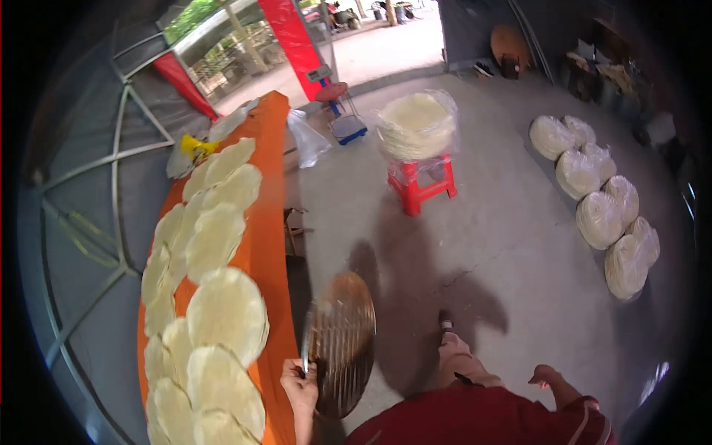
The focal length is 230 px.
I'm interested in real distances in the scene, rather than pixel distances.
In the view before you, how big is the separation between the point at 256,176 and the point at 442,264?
1051 millimetres

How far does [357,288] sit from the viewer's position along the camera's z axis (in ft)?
1.939

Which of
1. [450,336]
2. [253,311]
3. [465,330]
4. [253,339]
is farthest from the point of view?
[465,330]

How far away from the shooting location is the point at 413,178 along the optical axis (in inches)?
49.52

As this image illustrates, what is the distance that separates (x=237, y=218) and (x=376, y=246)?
32.66 inches

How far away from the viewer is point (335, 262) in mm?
1399

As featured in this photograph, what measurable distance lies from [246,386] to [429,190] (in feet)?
4.352

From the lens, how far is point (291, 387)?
0.946 ft

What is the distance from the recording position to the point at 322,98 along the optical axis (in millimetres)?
1662

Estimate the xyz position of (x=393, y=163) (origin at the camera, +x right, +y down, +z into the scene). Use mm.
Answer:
(163, -346, 1285)

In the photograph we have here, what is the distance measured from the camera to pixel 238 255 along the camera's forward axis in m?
0.695

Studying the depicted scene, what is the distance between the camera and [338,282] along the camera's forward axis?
509mm

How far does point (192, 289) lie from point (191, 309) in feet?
0.277

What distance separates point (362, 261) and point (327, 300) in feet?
2.788

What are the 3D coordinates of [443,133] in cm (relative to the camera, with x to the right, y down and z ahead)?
(37.4, -42.5, 98.1)

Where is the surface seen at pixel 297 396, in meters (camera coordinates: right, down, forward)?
(-0.109, 0.280, 0.276)

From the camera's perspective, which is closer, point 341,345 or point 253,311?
point 341,345

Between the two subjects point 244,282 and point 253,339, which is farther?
point 244,282

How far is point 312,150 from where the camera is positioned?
190.3 cm

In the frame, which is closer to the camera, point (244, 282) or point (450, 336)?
point (244, 282)

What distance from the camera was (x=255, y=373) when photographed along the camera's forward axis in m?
0.469

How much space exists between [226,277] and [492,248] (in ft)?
4.331

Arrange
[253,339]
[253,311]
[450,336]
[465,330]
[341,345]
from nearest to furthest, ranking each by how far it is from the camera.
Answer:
[341,345] < [253,339] < [253,311] < [450,336] < [465,330]
